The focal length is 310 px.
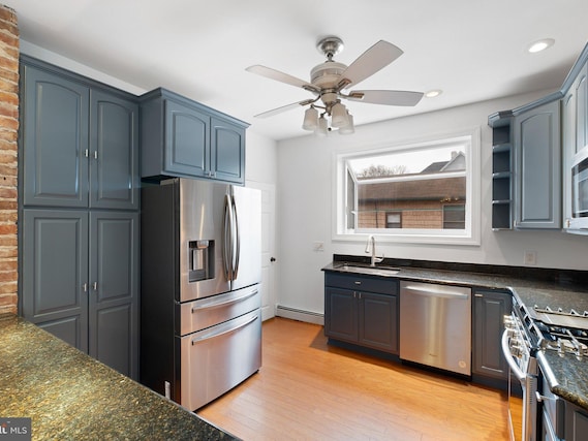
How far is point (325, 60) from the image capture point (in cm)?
226

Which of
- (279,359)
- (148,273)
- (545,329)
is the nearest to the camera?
(545,329)

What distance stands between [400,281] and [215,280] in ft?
5.64

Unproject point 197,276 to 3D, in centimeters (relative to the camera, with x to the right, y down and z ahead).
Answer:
(-75, 44, 239)

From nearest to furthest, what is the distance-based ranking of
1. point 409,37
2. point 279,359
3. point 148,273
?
point 409,37, point 148,273, point 279,359

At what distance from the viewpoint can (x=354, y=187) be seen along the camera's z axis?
408cm

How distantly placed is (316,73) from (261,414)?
2.37 metres

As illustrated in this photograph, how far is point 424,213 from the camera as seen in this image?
3.59 m

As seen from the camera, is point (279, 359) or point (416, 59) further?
point (279, 359)

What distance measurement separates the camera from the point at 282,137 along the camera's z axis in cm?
435

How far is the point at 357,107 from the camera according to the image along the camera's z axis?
126 inches

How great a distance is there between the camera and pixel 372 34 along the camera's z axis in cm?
195

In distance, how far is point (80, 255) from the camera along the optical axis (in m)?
2.06

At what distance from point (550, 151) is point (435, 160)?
1204 millimetres

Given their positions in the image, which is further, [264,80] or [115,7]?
[264,80]

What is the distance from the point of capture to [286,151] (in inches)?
173

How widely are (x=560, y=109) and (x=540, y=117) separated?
0.43ft

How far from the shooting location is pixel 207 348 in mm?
2324

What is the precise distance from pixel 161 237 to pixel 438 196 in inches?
116

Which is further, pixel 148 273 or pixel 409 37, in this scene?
pixel 148 273

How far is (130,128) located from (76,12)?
796 millimetres

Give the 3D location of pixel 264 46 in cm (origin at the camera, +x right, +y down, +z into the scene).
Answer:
(-21, -119, 209)

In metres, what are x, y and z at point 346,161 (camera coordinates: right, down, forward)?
(0.69, -0.78, 4.04)
